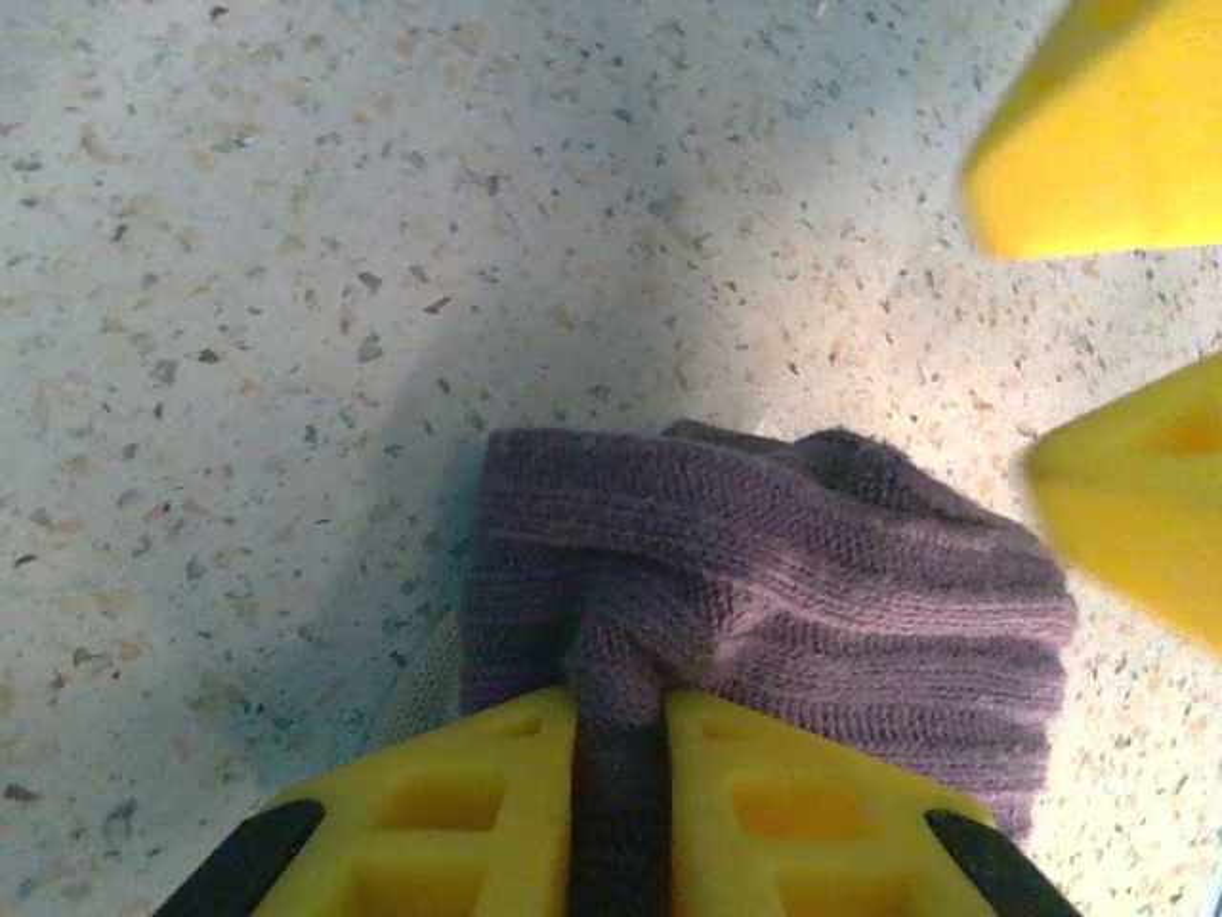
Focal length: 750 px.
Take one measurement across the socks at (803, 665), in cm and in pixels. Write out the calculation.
Actual size ~ 8.1 cm
Opposite edges: (462, 673), (1061, 660)
Size in the image = sqrt((1061 - 462)**2 + (673 - 660)**2) = 599 px
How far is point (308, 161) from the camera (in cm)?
10.5
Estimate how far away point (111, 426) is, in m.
0.10
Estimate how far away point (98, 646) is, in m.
0.10
